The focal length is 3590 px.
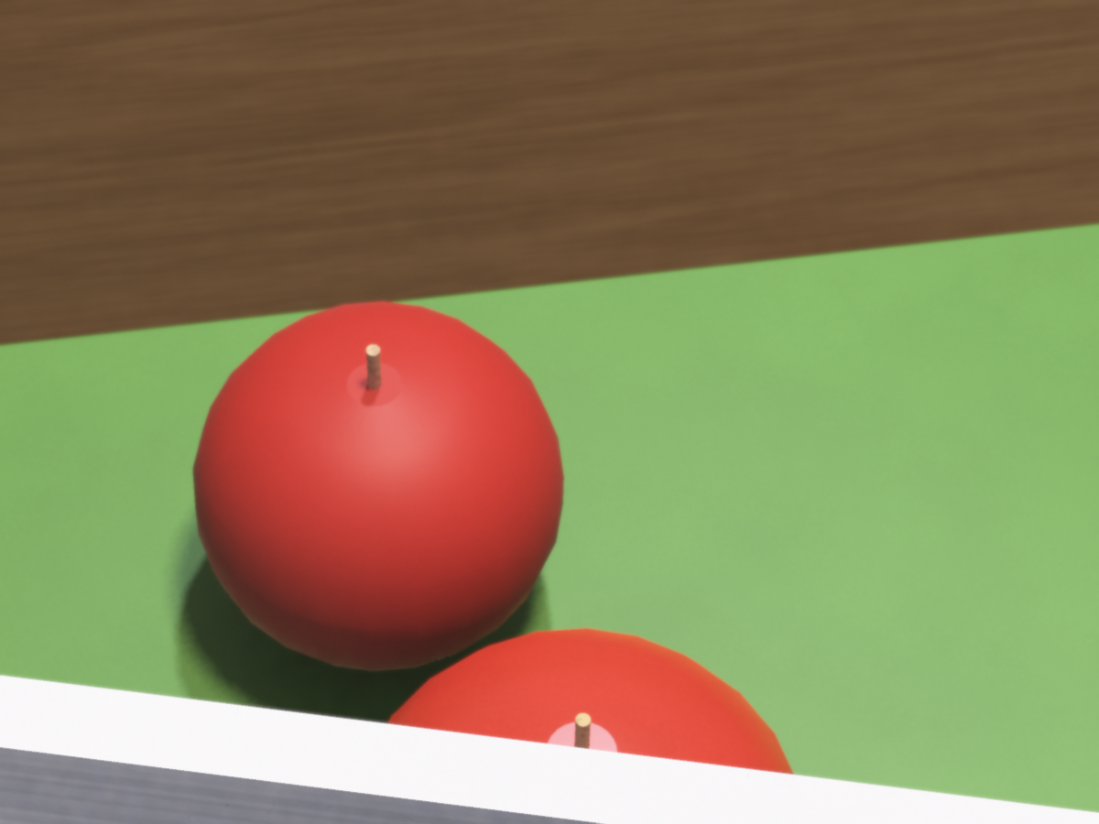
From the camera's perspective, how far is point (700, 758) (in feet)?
1.947

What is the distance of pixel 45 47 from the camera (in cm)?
97.0

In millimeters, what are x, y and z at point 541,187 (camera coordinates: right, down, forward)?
(-2, -66, 1049)

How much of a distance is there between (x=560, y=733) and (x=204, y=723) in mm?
121

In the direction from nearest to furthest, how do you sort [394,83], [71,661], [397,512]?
[397,512], [71,661], [394,83]

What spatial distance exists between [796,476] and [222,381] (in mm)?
117

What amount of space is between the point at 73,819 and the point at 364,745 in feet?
0.144

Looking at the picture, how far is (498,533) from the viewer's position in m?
0.649

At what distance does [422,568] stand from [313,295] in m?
0.438

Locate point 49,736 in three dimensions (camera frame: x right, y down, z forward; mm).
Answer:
(-67, 43, 480)

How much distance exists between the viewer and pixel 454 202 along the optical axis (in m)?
1.049

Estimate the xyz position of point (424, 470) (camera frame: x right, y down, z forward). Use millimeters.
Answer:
(-22, 10, 641)

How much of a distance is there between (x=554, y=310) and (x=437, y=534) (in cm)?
10.8

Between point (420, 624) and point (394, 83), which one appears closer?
point (420, 624)

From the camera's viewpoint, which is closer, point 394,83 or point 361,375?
point 361,375

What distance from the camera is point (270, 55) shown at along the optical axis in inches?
38.83

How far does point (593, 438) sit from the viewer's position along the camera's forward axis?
720 millimetres

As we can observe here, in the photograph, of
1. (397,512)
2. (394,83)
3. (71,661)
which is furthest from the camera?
(394,83)

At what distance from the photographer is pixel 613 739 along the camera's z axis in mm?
591

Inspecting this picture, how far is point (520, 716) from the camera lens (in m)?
0.595

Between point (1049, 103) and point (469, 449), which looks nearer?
point (469, 449)

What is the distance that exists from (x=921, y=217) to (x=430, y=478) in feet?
1.549

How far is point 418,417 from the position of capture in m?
0.644
